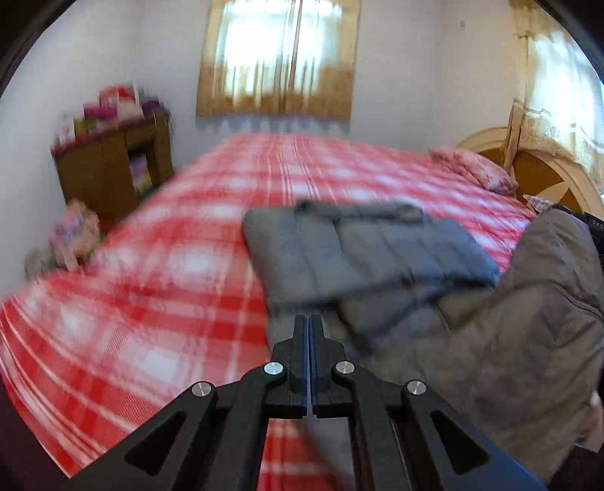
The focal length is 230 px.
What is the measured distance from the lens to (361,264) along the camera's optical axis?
30.7cm

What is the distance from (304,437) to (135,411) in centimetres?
15.9

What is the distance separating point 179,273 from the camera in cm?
29.7

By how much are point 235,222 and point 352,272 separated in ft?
0.788

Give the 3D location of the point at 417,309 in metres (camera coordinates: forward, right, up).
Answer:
(0.260, 0.141, -0.061)

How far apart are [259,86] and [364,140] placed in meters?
1.195

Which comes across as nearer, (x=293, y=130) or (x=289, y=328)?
(x=289, y=328)

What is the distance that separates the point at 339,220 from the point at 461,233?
0.279m

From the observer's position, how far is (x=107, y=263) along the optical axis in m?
0.291

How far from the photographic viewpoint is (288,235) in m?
0.317

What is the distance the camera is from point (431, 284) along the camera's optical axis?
0.276m

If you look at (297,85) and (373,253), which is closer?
(373,253)

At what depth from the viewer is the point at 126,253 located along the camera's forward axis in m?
0.315

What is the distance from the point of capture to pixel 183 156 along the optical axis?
6.723 feet

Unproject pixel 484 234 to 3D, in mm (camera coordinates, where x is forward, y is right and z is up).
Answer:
(512, 515, 73)

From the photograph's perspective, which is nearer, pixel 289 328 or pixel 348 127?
pixel 289 328

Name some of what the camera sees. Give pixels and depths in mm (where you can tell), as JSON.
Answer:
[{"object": "grey quilted jacket", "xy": [362, 253], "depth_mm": 332}, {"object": "red plaid bed", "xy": [151, 287], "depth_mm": 267}, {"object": "wooden headboard", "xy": [529, 166]}]

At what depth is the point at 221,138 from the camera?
200.7 centimetres
